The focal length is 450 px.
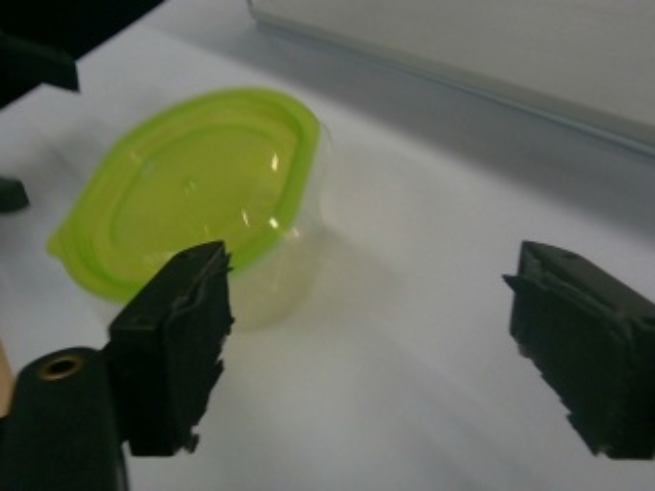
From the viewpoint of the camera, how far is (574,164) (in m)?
0.195

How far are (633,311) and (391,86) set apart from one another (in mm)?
220

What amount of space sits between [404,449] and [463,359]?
0.039 m

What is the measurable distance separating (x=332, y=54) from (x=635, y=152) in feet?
0.625

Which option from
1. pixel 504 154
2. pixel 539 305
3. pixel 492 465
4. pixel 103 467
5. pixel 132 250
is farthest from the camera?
pixel 504 154

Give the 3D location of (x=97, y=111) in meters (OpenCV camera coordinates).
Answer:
(-0.180, -0.105, 0.347)

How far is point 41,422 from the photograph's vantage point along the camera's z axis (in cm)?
5.6

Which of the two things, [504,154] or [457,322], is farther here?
[504,154]

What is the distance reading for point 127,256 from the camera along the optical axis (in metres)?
0.167

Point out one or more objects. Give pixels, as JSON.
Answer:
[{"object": "tub", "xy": [197, 193]}]

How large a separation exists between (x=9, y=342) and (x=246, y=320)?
139 mm

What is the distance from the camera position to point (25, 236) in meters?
0.284

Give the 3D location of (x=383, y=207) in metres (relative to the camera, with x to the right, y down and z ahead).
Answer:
(0.027, -0.018, 0.214)

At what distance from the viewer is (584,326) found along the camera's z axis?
75 mm

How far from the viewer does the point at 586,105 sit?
192mm

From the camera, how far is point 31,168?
12.83 inches

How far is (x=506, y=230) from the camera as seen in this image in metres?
0.188

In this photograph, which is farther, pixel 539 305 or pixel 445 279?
pixel 445 279
